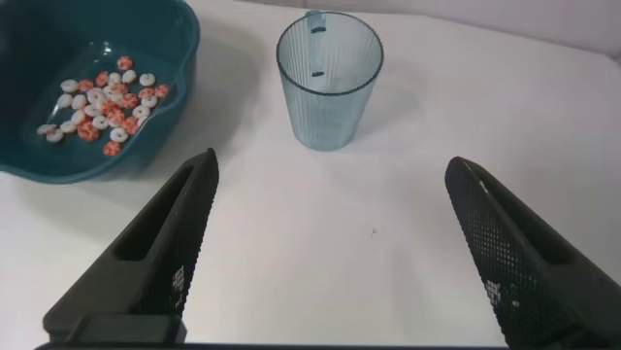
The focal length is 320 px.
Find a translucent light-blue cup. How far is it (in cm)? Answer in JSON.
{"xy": [328, 49], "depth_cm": 30.3}
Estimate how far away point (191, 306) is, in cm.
28.0
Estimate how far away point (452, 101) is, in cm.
36.3
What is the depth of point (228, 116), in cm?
35.5
